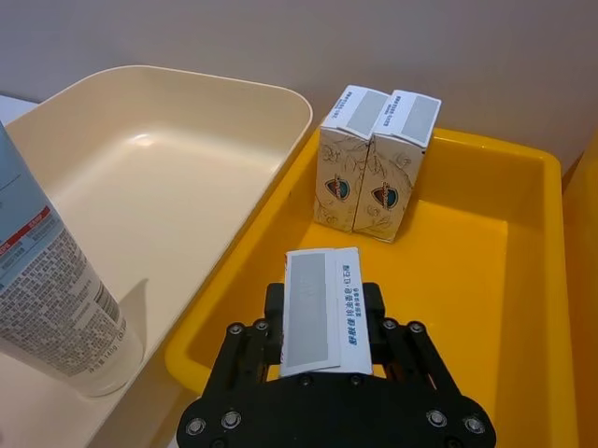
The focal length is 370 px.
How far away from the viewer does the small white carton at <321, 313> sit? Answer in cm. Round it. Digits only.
15
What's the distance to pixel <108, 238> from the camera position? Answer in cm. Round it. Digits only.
32
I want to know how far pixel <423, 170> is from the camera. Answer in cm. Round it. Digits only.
31
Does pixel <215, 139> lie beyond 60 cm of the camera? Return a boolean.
false
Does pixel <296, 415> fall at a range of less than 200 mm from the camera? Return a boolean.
true
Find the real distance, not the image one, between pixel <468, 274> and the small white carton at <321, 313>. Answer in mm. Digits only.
176
